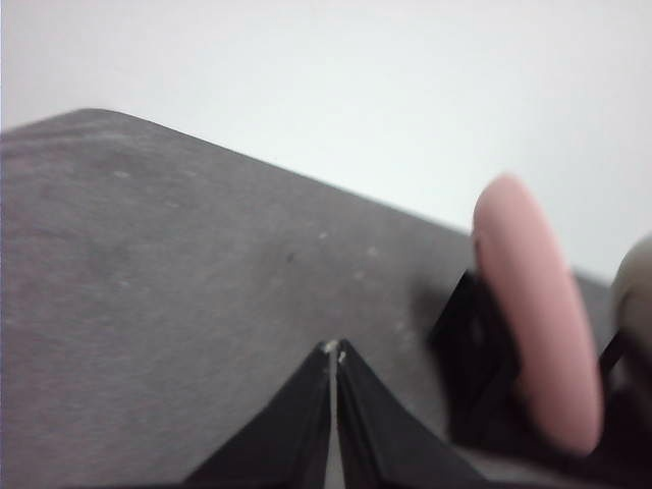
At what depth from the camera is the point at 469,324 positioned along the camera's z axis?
369 mm

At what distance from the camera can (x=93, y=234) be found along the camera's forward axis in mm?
390

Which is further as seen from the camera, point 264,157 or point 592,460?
point 264,157

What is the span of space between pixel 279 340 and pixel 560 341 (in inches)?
7.65

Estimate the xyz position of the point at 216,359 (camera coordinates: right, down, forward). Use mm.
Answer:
(-80, 78, 316)

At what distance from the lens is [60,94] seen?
0.710 meters

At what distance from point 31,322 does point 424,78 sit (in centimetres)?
57.1

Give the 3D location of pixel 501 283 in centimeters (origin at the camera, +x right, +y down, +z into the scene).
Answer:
(11.1, 2.6, 30.7)

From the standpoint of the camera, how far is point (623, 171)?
2.305ft

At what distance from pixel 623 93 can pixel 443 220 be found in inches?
12.03

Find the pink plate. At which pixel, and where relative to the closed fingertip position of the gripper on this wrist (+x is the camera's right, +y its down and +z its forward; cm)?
[535,315], offset (11.9, 1.2, 15.4)

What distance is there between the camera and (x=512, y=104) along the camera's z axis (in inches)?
26.47

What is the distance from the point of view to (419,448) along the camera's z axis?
0.243ft

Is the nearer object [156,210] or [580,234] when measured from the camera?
[156,210]

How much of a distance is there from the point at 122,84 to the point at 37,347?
1.771 feet

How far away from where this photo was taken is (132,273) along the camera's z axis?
36.4 centimetres

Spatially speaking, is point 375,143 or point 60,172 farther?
point 375,143

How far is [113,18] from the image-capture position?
661 mm
